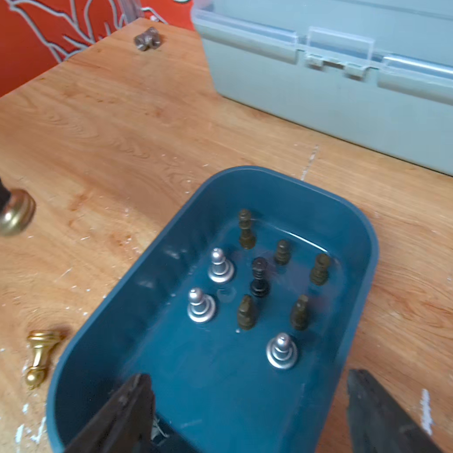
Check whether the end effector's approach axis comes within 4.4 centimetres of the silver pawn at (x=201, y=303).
no
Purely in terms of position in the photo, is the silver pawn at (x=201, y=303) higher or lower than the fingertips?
higher
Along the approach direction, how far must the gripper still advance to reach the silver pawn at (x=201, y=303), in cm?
13.6 centimetres
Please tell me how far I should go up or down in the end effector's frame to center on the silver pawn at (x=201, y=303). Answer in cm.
8.8 centimetres down
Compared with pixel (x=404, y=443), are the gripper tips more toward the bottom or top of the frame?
top
